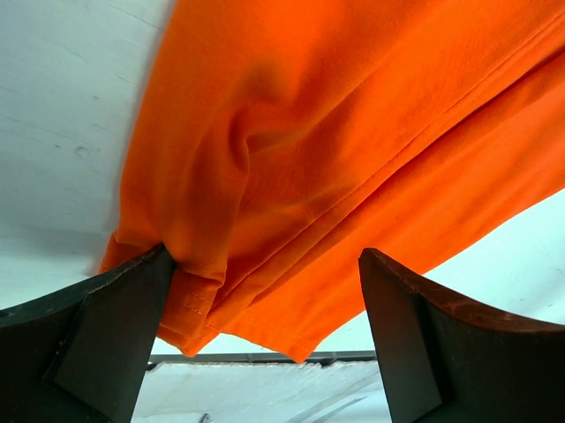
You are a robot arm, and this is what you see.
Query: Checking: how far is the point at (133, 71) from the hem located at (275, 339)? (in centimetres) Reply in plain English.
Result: Straight-line distance, the point at (133, 71) to the hem located at (275, 339): 17.4 cm.
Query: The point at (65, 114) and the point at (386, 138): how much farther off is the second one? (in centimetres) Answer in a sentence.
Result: Relative to the camera, the point at (386, 138) is deeper than the point at (65, 114) by 3.9 cm.
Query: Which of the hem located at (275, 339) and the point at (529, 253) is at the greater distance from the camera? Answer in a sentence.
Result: Between the hem located at (275, 339) and the point at (529, 253), the object deeper in the scene is the point at (529, 253).
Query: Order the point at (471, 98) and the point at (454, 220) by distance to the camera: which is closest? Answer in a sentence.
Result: Between the point at (471, 98) and the point at (454, 220), the one that comes first in depth is the point at (471, 98).
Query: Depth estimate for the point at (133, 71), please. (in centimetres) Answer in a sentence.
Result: The depth of the point at (133, 71) is 9.6 cm.
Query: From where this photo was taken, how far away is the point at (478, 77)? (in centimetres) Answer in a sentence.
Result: Judging by eye, the point at (478, 77) is 13.0 cm from the camera.
